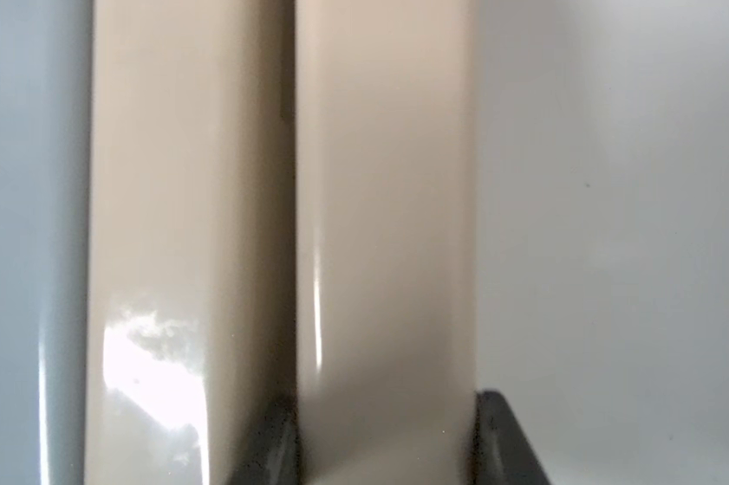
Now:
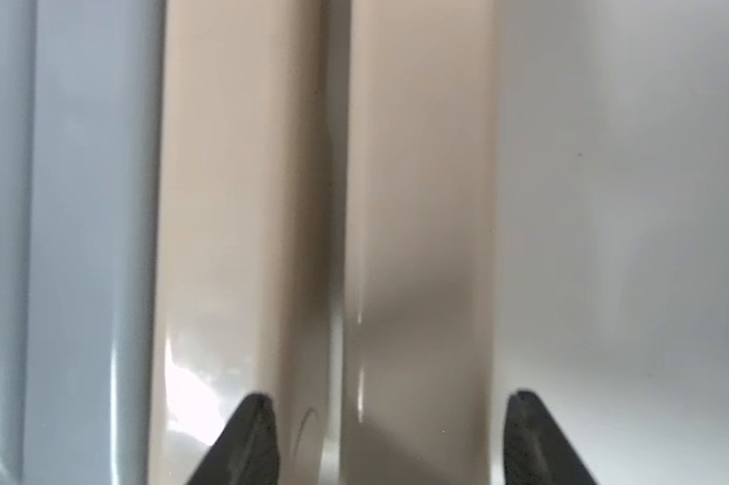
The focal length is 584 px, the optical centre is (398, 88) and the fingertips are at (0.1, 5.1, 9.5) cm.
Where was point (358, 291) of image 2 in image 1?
[314, 360]
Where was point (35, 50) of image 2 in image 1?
out of view
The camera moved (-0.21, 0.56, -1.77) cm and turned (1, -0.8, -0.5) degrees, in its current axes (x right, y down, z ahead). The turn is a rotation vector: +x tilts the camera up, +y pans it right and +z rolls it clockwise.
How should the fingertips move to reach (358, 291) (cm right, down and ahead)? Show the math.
Same point in image 1: (314, 360)
Lens distortion: small
Corrected for the turn = (314, 360) rotated by (-1, 0.8, 0.5) degrees = (319, 371)
Parallax in y = 371 - 291 = 80 px
Pixels from centre = 371 - 88 = 283 px
Depth = (focal length × move down - pixels from centre × move ahead) / parallax = (584 × 0.56 - 283 × (-1.77)) / 80 = (327.04 - (-500.91)) / 80 = 827.95 / 80 = 10.3 cm
Right of the camera ≈ -0.7 cm
Down from the camera ≈ 3.3 cm
From the fingertips = (right, down, depth) - fingertips = (-0.7, 3.3, 10.3) - (0.1, 5.1, 9.5) = (-0.8, -1.8, 0.8) cm
Is that point where the fingertips would close? maybe
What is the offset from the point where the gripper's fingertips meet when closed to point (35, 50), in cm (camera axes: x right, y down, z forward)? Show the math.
Same point in image 1: out of view, so can't triangulate
Depth by eye ≈ 11.2 cm
Right of the camera = (x - centre x) × depth / focal length = (35 - 398) × 11.2 / 584 = -7.0 cm
Down from the camera = (y - centre y) × depth / focal length = (50 - 88) × 11.2 / 584 = -0.7 cm
From the fingertips = (right, down, depth) - fingertips = (-7.0, -0.7, 11.2) - (0.1, 5.1, 9.5) = (-7.1, -5.8, 1.7) cm
Is that point where the fingertips would close? no
